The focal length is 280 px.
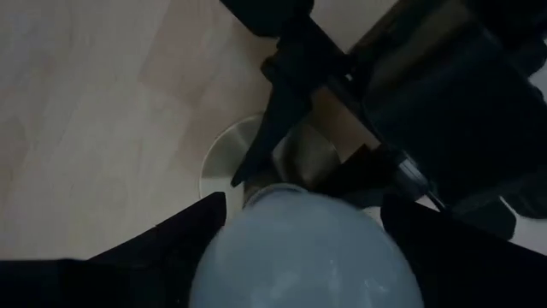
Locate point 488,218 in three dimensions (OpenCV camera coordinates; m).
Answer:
(0.114, 0.034, 0.146)

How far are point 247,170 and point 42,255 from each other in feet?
0.553

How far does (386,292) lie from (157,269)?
0.053m

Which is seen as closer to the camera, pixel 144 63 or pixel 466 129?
pixel 466 129

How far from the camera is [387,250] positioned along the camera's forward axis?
72 millimetres

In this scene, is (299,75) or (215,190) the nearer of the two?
(299,75)

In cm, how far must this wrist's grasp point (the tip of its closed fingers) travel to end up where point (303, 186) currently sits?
9.4

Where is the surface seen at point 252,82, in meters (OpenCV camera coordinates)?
(-0.015, -0.049, 0.188)

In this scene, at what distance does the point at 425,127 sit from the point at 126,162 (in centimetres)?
18.7

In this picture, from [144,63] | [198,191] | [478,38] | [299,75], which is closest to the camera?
[478,38]

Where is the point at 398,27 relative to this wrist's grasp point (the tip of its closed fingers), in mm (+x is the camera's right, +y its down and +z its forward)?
(45, -75, 14)

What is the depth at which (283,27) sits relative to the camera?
0.388ft

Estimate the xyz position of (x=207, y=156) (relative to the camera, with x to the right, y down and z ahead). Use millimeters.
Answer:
(-48, 0, 196)

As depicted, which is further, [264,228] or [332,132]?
[332,132]

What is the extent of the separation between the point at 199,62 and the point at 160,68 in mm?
26

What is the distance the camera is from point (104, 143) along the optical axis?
7.45 inches

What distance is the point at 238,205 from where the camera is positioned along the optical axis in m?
0.204

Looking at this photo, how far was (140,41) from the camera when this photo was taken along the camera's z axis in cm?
17.7

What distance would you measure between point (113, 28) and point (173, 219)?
154mm

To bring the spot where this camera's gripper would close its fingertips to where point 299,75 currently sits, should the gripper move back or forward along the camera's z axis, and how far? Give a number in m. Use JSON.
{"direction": "forward", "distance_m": 0.025}

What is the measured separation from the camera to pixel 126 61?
179 millimetres

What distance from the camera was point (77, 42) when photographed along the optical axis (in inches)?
6.87

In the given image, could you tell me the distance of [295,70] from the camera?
13.3 centimetres

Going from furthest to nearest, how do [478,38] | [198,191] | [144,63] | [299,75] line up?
1. [198,191]
2. [144,63]
3. [299,75]
4. [478,38]

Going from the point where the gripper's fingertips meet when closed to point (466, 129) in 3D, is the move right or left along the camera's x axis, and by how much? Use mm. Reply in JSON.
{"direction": "right", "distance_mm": 44}

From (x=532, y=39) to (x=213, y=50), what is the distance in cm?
16.1

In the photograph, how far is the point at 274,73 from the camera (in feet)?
0.431
